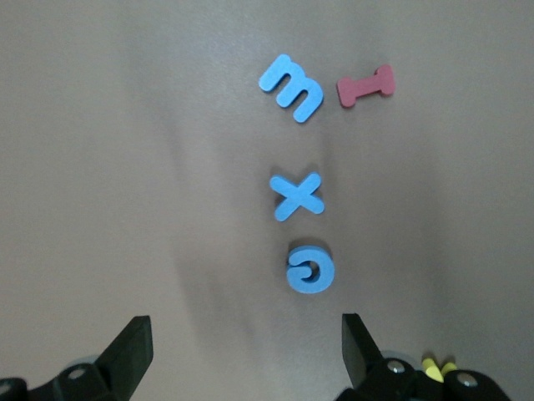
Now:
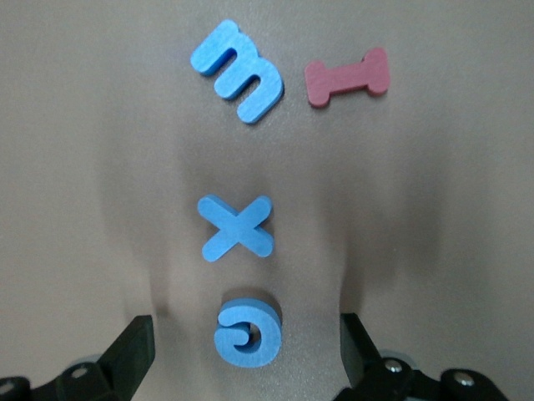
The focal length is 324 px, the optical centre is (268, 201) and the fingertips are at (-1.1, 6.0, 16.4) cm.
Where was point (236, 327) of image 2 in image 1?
[302, 265]
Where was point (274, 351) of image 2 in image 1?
[329, 279]
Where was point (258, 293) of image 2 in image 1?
[316, 240]
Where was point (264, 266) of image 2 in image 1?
[318, 220]
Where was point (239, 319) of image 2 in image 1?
[303, 259]
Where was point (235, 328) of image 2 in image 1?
[301, 266]
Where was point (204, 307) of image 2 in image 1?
[278, 254]
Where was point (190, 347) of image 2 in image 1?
[269, 284]
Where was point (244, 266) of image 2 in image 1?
[304, 222]
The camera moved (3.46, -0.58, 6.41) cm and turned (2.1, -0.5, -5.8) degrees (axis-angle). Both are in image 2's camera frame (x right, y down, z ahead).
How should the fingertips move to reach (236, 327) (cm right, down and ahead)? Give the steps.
Same point in image 1: (302, 265)
Lens distortion: small
Corrected for the turn = (302, 265) rotated by (-2.1, 0.5, 5.8) degrees = (298, 281)
Parallax in x = 298 - 236 = 62 px
Pixels from centre = 298 - 268 = 30 px
Depth = (focal length * move right - pixels from centre * move ahead) / parallax = (324 * 3.46 - 30 * 6.41) / 62 = (1121.04 - 192.3) / 62 = 928.74 / 62 = 15.0 cm
Right of the camera = (x - centre x) * depth / focal length = (236 - 268) * 15.0 / 324 = -1.5 cm
Down from the camera = (y - centre y) * depth / focal length = (327 - 201) * 15.0 / 324 = 5.8 cm
Offset = (right, down, depth) - fingertips = (-1.5, 5.8, 15.0) - (-1.1, 6.0, 16.4) = (-0.4, -0.2, -1.4) cm
Between the fingers? yes
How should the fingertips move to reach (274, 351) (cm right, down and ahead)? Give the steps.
Same point in image 1: (329, 279)
Lens distortion: small
Corrected for the turn = (329, 279) rotated by (-2.1, 0.5, 5.8) degrees = (324, 298)
Parallax in y = 298 - 351 = -53 px
Pixels from centre = 298 - 201 = 97 px
Depth = (focal length * move down - pixels from centre * move ahead) / parallax = (324 * (-0.58) - 97 * 6.41) / (-53) = (-187.92 - 621.77) / (-53) = -809.69 / (-53) = 15.3 cm
Right of the camera = (x - centre x) * depth / focal length = (274 - 268) * 15.3 / 324 = 0.3 cm
Down from the camera = (y - centre y) * depth / focal length = (351 - 201) * 15.3 / 324 = 7.1 cm
Offset = (right, down, depth) - fingertips = (0.3, 7.1, 15.3) - (-1.1, 6.0, 16.4) = (1.4, 1.1, -1.1) cm
Between the fingers? maybe
